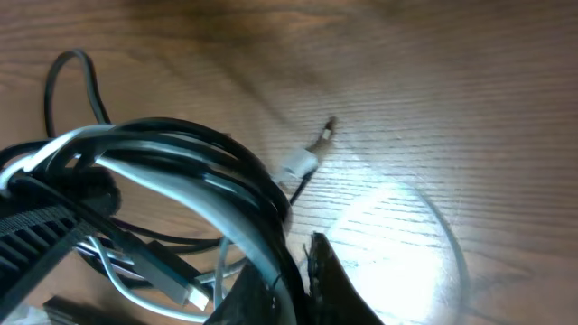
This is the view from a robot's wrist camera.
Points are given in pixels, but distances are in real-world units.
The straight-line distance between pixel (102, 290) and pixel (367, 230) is 463 mm.
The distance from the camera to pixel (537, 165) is 174 mm.
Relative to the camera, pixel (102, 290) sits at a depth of 474 mm.
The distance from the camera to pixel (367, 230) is 236 mm.
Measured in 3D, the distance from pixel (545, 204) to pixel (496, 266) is 55 mm.
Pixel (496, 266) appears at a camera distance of 203 mm.
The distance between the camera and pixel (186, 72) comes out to 258 mm.
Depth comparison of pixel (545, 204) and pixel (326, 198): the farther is pixel (326, 198).
